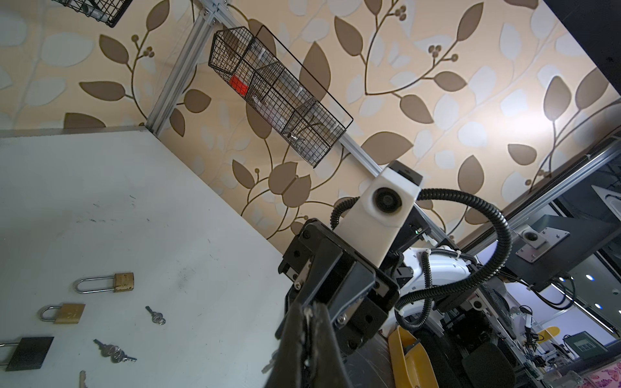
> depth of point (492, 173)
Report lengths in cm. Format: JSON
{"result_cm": 63.3}
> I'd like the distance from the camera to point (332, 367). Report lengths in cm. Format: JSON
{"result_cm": 6.2}
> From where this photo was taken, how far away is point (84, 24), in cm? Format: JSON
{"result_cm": 42.3}
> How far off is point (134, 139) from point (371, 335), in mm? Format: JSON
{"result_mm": 768}
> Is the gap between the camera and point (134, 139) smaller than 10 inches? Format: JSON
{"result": false}
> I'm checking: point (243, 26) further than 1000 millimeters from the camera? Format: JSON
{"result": false}
